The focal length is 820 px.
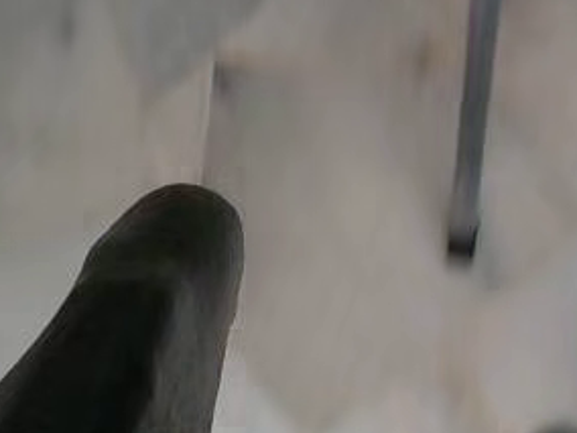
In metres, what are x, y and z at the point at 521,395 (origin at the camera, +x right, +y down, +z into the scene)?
(0.178, 0.137, 0.611)

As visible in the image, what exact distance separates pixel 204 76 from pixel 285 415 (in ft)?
0.965

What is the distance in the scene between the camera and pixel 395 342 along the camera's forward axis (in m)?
0.636

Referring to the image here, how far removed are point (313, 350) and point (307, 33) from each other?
0.878 ft

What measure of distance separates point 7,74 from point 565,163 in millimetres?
516

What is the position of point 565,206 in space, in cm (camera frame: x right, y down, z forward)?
(22.0, -0.8, 63.1)

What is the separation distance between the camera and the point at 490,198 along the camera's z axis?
2.108ft

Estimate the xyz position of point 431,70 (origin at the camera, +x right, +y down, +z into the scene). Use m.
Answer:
(0.120, -0.122, 0.673)

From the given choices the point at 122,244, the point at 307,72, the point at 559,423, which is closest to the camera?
the point at 122,244

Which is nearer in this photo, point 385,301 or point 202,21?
point 385,301

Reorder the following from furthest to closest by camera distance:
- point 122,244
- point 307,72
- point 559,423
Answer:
point 307,72 > point 559,423 > point 122,244

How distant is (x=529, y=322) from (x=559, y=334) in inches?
0.98

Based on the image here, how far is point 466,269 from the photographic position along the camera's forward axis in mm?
636

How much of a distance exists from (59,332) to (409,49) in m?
0.638

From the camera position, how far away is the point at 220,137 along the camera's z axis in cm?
70.0

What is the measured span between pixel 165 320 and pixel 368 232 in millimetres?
587

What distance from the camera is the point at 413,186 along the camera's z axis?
2.153 ft

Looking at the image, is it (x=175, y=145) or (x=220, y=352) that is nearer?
(x=220, y=352)

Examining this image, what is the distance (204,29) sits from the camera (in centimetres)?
72.8

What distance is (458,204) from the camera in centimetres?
59.7

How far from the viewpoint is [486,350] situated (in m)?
0.622

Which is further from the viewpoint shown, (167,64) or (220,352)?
(167,64)

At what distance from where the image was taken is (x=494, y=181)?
2.115 feet
